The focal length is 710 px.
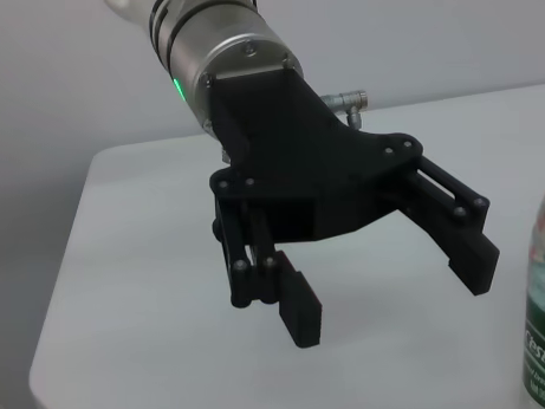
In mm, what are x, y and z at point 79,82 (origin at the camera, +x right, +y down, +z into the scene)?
(-204, -129, 776)

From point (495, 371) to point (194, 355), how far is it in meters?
0.182

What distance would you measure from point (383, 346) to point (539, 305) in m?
0.137

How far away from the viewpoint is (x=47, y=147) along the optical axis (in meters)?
0.806

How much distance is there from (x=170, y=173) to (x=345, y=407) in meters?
0.385

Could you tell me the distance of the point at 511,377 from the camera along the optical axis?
1.295 ft

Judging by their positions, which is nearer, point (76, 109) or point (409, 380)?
point (409, 380)

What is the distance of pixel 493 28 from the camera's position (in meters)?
0.800

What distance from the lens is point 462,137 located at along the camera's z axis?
0.717 metres

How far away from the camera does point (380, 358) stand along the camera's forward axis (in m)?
0.424

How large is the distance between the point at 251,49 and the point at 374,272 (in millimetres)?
220

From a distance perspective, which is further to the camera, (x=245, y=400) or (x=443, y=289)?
(x=443, y=289)

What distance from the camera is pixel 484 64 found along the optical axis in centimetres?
81.8

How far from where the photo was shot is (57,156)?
2.664 feet

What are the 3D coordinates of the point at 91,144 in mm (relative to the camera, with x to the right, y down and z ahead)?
(-200, -66, 809)

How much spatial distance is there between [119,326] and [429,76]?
49.2 cm

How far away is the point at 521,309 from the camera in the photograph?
17.77 inches

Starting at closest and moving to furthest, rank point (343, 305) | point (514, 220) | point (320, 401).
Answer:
1. point (320, 401)
2. point (343, 305)
3. point (514, 220)

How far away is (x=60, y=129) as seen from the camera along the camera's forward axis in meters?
0.797

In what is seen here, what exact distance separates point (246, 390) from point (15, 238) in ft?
1.734

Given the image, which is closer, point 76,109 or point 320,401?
point 320,401

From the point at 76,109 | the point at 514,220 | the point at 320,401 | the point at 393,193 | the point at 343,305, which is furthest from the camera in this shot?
the point at 76,109

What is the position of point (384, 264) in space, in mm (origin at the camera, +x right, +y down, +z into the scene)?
(82, 44, 520)
